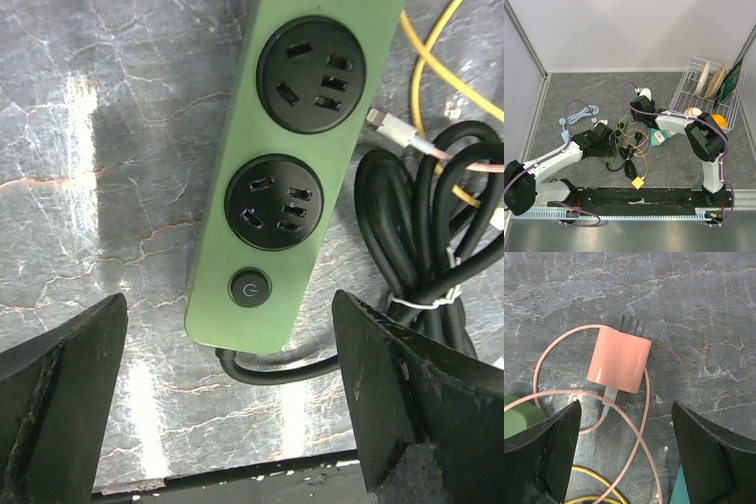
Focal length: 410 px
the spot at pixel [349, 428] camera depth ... 25 cm.
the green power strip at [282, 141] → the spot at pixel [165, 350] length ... 12 cm.
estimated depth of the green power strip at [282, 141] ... 15 cm.
